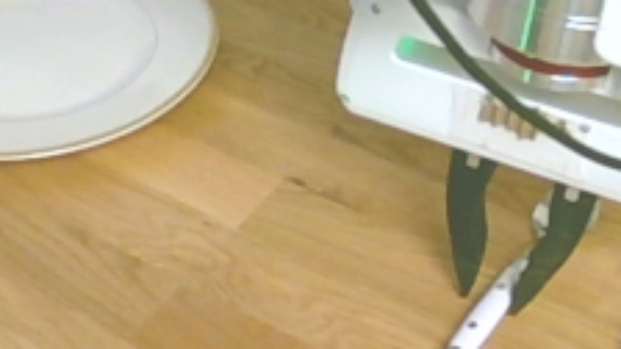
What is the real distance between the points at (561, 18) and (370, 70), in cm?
11.5
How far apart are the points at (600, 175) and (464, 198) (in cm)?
7.6
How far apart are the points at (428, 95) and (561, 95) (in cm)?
6.3
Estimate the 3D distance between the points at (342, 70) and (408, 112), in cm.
3.8
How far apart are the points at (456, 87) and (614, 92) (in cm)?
7.1
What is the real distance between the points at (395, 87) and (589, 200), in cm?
10.4
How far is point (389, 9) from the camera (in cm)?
49.9
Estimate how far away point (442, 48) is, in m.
0.499
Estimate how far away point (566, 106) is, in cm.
48.1
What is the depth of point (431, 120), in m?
0.519
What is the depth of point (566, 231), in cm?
52.1
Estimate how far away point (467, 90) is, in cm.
50.0
